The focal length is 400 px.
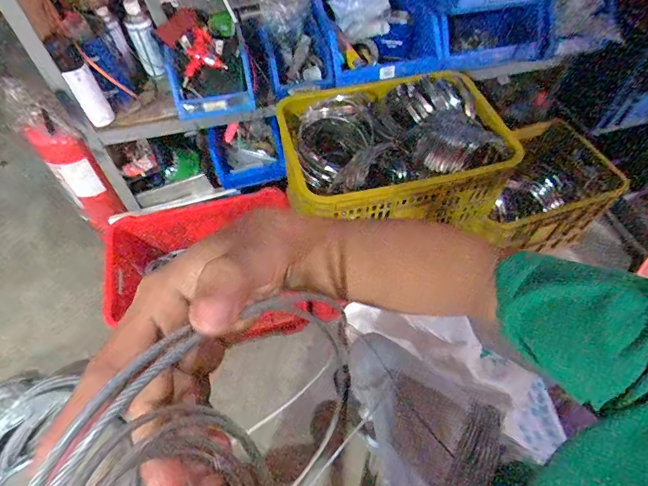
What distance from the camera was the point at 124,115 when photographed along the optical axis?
1.09 metres

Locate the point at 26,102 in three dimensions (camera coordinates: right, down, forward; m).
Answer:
(-0.745, -0.352, 1.000)

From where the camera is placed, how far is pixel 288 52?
106.0cm

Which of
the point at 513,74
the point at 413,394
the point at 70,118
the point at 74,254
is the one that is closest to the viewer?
the point at 413,394

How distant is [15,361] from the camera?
49.98 inches

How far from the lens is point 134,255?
47.33 inches

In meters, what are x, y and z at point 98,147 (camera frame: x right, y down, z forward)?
(-0.632, -0.269, 1.119)

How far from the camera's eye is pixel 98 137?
42.91 inches

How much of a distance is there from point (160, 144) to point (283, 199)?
42.1cm

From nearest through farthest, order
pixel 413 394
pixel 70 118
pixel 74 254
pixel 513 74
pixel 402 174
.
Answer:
1. pixel 413 394
2. pixel 402 174
3. pixel 70 118
4. pixel 513 74
5. pixel 74 254

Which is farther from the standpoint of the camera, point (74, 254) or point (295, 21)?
point (74, 254)

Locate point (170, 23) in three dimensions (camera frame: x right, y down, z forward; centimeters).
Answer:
(-42.0, -60.0, 108.3)

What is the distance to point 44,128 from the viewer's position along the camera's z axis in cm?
106.3

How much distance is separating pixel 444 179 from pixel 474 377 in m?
0.48

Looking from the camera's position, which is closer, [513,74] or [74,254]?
[513,74]

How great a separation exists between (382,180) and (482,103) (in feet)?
1.06

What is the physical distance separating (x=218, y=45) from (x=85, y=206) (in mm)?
666

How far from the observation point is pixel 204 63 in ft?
3.42

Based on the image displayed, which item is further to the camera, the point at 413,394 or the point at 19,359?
the point at 19,359

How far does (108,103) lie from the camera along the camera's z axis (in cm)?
104.2

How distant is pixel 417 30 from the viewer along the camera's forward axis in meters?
1.02

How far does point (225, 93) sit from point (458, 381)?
95.0 cm

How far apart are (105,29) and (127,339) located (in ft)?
3.81
